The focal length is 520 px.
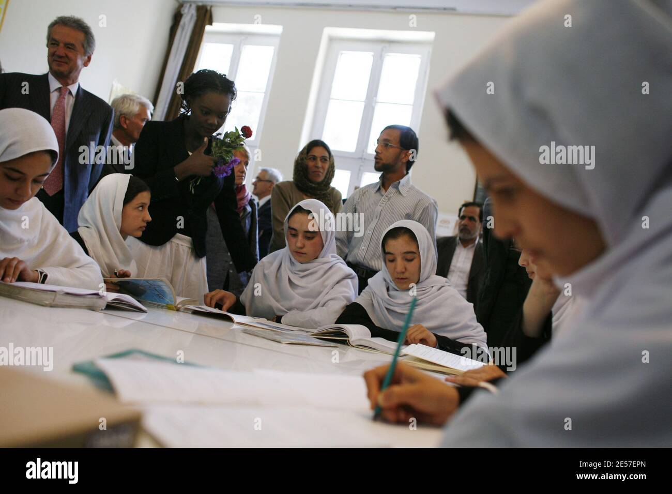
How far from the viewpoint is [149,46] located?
303 inches

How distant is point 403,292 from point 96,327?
61.2 inches

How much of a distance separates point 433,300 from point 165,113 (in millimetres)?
6497

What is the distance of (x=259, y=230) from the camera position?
4.77 m

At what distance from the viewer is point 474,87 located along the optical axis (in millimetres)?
636

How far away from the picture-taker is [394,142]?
3486 millimetres

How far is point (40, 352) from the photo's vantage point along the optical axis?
0.95 meters

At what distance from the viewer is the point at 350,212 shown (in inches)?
140

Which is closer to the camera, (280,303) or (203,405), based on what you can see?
(203,405)

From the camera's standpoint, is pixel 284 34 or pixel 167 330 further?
pixel 284 34

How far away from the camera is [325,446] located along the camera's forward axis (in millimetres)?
631

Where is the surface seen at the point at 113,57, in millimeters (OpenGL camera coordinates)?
(-2956, 2522, -6988)

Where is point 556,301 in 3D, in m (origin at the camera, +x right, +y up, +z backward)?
(0.65, -0.16, -1.54)

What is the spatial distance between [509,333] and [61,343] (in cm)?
115

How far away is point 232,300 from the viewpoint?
271 cm

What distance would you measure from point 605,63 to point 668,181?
0.15 m

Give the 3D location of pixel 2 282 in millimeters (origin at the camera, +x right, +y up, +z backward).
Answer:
(-1058, -112, -1664)

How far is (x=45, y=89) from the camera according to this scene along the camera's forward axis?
296cm

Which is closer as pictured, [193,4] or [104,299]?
[104,299]

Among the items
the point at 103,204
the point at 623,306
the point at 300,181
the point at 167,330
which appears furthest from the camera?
the point at 300,181

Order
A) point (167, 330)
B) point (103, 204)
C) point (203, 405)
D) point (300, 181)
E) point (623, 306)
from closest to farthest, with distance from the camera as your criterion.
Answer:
1. point (623, 306)
2. point (203, 405)
3. point (167, 330)
4. point (103, 204)
5. point (300, 181)

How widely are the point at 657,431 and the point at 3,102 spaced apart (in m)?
3.31
